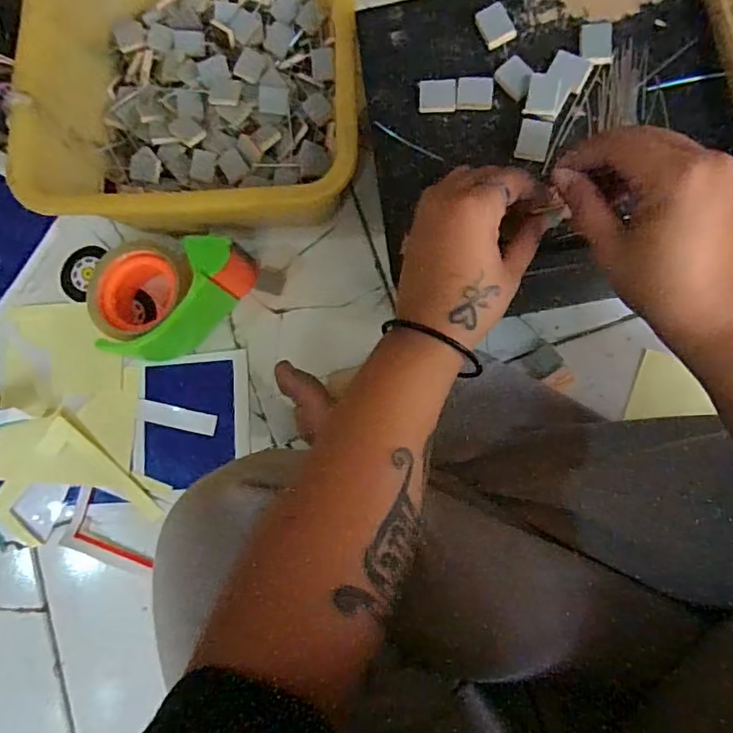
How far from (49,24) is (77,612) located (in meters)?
0.509

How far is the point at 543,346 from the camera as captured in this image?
0.463 meters

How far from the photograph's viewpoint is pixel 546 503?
37.1 centimetres

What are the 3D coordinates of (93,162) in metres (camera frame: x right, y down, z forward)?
(-0.238, -0.178, 0.510)

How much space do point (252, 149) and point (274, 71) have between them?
8.4 centimetres

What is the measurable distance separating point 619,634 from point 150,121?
545 mm

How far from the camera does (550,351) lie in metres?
0.460

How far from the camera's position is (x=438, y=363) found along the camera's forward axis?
0.960 feet

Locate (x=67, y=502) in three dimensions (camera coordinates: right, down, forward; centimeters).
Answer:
(-28.1, 13.1, 52.8)

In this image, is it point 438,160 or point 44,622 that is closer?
point 438,160

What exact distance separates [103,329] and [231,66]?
257 mm

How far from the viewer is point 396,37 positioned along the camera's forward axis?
0.402 m

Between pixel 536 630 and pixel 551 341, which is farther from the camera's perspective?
pixel 551 341

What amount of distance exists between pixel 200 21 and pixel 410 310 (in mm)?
398

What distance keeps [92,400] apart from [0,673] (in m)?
0.269

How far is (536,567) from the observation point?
0.360 meters

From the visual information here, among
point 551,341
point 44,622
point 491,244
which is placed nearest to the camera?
point 491,244

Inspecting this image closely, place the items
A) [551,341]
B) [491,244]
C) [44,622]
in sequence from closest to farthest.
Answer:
[491,244]
[551,341]
[44,622]

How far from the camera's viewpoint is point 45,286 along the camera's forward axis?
1.889 feet

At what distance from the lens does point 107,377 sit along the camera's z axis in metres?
0.545

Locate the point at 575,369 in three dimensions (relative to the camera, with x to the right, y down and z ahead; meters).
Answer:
(0.182, 0.004, 0.456)

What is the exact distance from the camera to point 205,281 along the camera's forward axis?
482 mm

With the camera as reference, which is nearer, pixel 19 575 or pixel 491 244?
pixel 491 244
